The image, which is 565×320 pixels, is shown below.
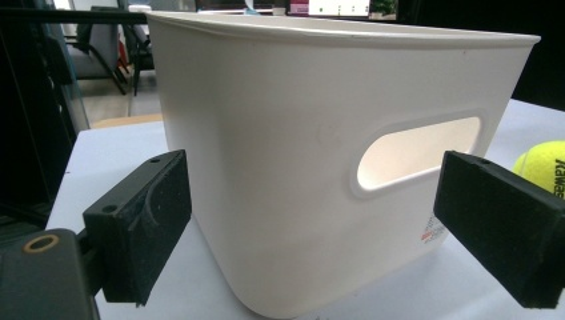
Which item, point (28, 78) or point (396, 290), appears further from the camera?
point (28, 78)

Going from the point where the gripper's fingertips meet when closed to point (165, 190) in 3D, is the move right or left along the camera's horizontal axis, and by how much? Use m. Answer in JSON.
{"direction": "left", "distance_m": 0.042}

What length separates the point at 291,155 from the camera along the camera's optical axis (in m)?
0.113

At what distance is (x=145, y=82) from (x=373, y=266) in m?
3.425

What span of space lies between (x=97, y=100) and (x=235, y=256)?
290.2cm

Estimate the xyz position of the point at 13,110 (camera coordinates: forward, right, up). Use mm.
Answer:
(1046, -978, 183)

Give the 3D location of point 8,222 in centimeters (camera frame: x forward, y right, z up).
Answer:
(109.2, -104.1, -23.4)

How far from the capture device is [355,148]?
122 mm

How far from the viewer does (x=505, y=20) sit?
0.753 metres

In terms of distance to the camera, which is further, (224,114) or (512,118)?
(512,118)

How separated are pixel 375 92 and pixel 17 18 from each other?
114.0cm

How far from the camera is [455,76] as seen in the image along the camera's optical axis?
0.132 metres

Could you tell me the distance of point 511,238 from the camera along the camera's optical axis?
7.6cm

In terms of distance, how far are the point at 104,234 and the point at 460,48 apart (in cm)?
14.5

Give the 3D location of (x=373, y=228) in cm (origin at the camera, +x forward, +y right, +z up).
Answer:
(16.2, 5.1, -3.8)

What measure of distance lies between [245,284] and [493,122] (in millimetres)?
176

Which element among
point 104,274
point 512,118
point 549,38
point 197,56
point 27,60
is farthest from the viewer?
point 27,60

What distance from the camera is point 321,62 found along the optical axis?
97mm

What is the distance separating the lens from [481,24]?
0.796m

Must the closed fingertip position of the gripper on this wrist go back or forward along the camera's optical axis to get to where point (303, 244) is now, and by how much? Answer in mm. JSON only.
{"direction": "forward", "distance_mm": 26}

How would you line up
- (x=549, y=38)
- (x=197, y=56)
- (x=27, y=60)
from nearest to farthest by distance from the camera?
(x=197, y=56), (x=549, y=38), (x=27, y=60)

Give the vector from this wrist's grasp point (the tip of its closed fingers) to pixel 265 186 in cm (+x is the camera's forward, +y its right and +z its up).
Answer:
(0.6, -1.7, -0.3)

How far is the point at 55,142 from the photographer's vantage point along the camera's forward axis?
3.795 ft

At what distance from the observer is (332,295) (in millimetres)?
179

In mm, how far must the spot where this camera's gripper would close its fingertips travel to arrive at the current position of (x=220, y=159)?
41

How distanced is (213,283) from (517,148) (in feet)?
1.484

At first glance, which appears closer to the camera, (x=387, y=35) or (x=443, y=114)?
(x=387, y=35)
